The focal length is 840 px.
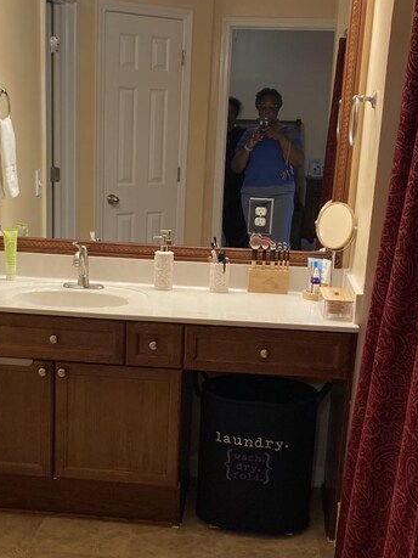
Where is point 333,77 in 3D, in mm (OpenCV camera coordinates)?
(446, -726, 3182)

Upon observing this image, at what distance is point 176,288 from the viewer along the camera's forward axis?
131 inches

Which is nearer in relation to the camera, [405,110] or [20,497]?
[405,110]

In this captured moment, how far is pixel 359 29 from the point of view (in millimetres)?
3144

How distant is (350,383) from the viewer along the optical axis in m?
2.85

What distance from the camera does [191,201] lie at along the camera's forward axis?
10.8ft

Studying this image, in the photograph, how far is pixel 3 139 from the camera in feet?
10.9

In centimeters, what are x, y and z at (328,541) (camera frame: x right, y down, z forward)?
(43, 94, 299)

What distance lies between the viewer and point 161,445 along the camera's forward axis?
9.57 ft

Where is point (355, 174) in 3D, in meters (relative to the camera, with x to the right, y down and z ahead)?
(0.53, -0.38, 3.19)

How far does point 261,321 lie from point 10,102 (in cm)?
136

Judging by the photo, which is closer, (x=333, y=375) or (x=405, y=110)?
(x=405, y=110)

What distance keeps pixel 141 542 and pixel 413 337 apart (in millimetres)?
1407

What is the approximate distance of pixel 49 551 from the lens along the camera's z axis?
2794 mm

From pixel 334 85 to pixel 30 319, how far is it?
4.56 ft

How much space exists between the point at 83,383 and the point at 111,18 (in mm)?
1374

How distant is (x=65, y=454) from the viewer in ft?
9.66

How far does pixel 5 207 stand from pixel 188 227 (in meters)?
0.75

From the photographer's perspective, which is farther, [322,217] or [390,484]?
[322,217]

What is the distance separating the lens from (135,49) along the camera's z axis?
3.23m

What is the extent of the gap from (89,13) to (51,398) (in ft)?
4.75
